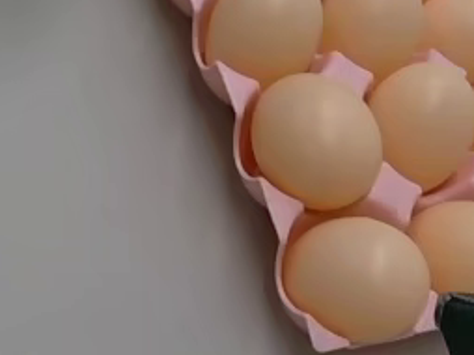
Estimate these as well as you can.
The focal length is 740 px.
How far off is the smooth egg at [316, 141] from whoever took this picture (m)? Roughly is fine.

about 0.23 metres

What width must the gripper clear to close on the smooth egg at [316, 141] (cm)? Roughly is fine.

about 5 centimetres

